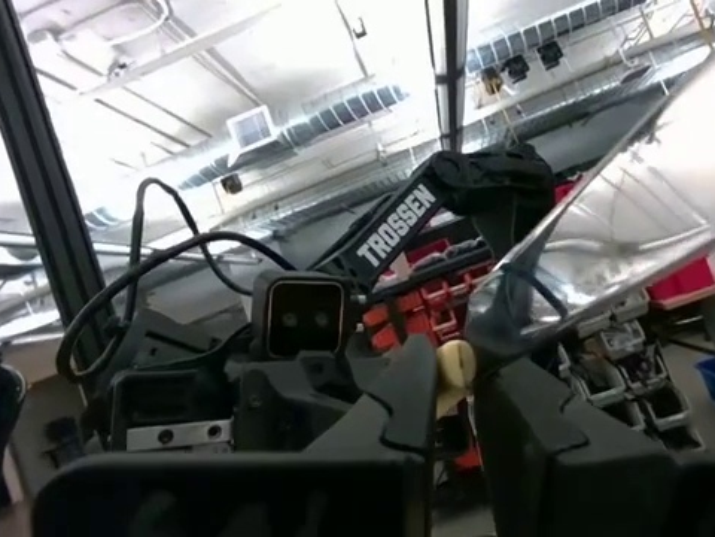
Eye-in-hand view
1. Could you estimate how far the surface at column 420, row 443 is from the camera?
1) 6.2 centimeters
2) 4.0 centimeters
1) 6.2 centimeters
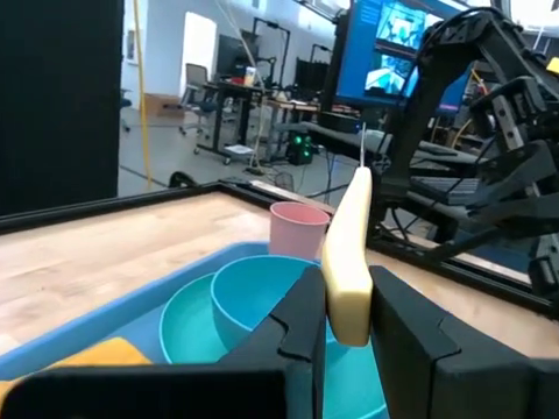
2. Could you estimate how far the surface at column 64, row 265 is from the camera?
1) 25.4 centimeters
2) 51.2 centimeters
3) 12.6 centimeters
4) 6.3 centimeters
2) 51.2 centimeters
